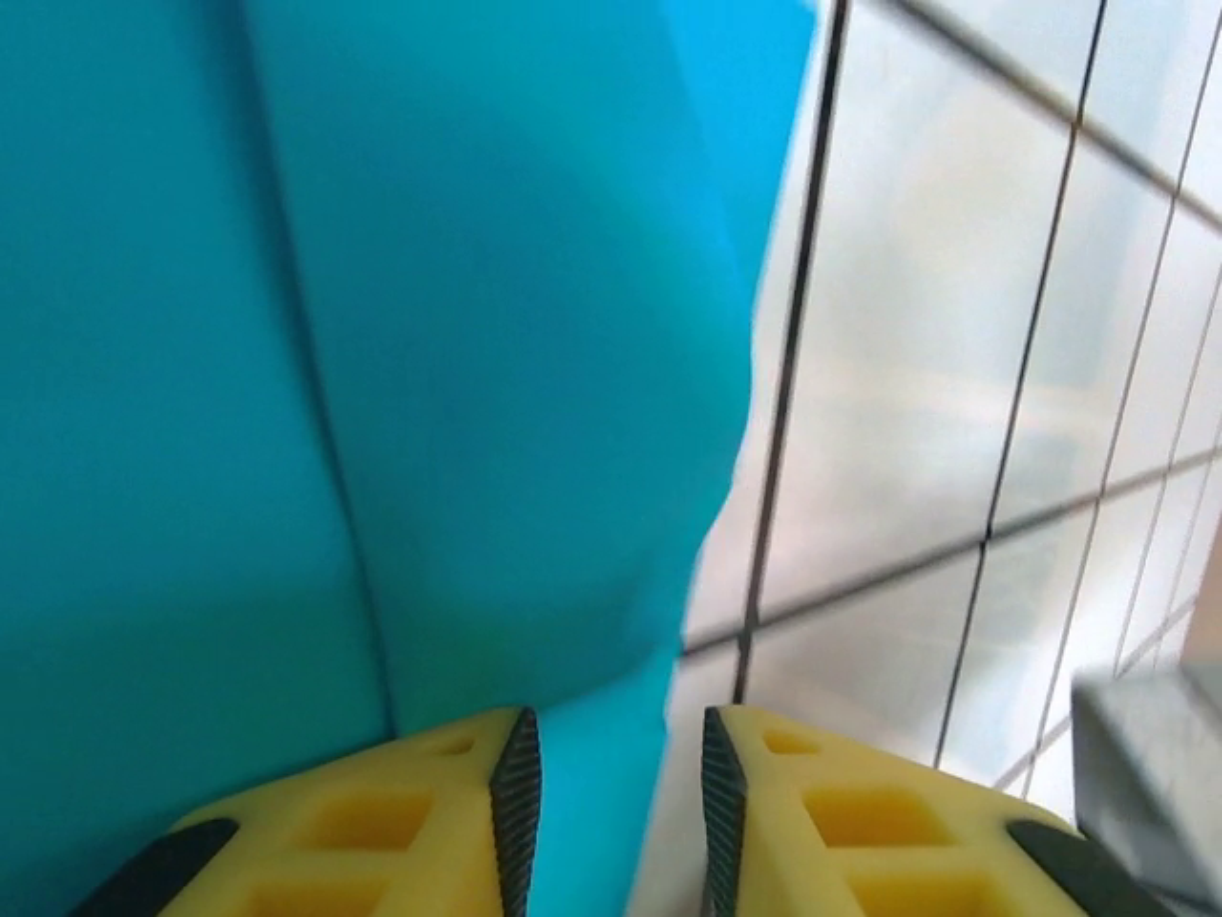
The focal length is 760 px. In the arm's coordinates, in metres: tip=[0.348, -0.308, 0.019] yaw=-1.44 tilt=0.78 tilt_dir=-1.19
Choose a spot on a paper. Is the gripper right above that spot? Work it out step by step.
Paper: at (382, 344)
Where the gripper would land: (577, 711)
Error right in the image ≈ -0.023 m
Error up in the image ≈ 0.050 m
Image right, in the arm's axes = (cos(yaw), sin(yaw)) = (cos(-1.44), sin(-1.44)) = (0.130, -0.991)
Image up, in the arm's axes = (-sin(yaw), cos(yaw)) = (0.991, 0.130)
Move = error right * image right + error up * image up = -0.023 * (0.130, -0.991) + 0.050 * (0.991, 0.130) = (0.047, 0.029) m
New position = tip + move = (0.348, -0.308) + (0.047, 0.029) = (0.395, -0.279) m
Distance to move = sqrt(0.047^2 + 0.029^2) = 0.055 m
Lined up (within 0.02 m)? 0.055 >= 0.02, so no
